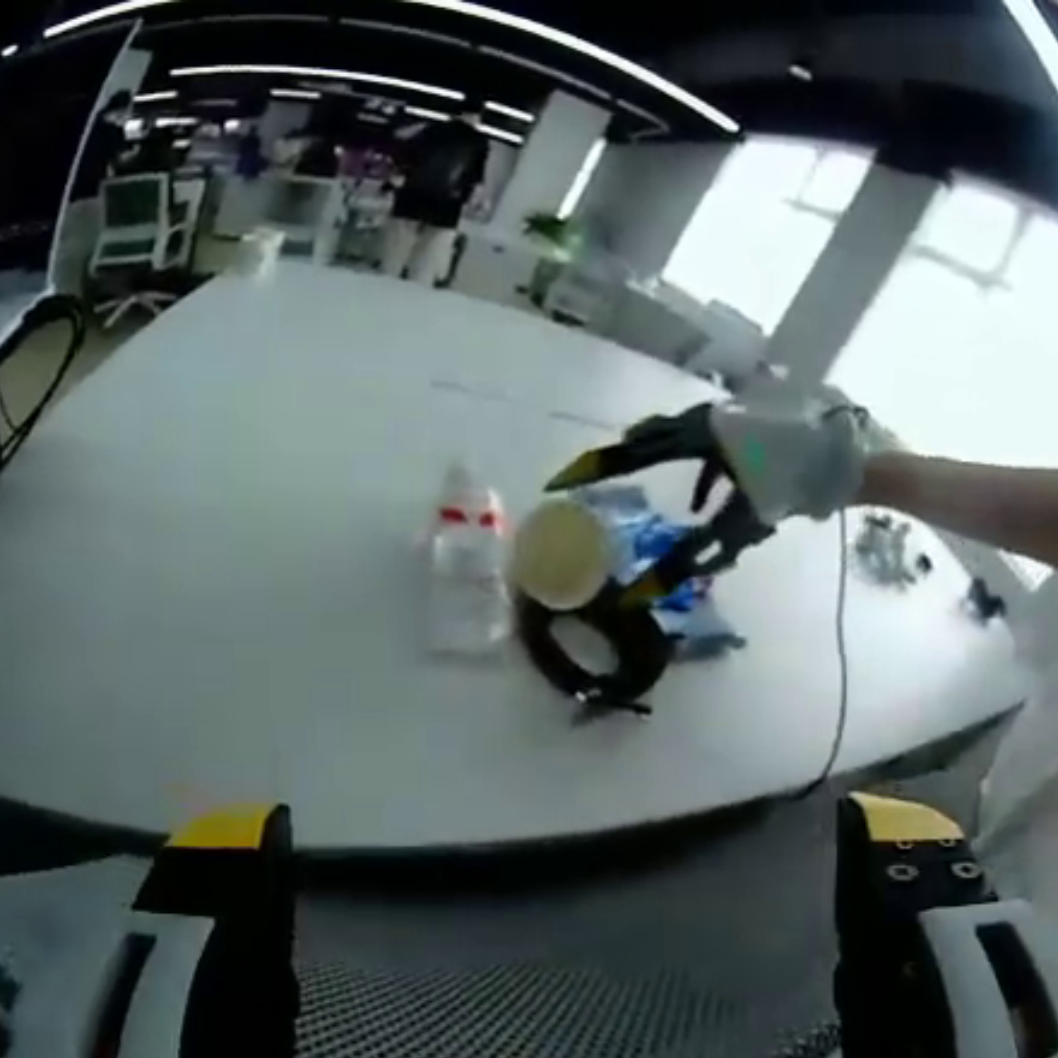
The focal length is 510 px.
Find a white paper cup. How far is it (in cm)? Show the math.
Location: (561, 551)
Opposite edges: (525, 591), (598, 518)
Apparent size = sqrt((598 - 525)**2 + (591 - 518)**2) = 103 px
Actual size ~ 7.0 cm
Distance from the camera = focal length * actual size / apparent size = 510 * 7.0 / 103 = 34.7 cm
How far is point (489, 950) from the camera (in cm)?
20.3
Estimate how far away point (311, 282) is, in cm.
79.1
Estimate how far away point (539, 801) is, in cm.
27.6
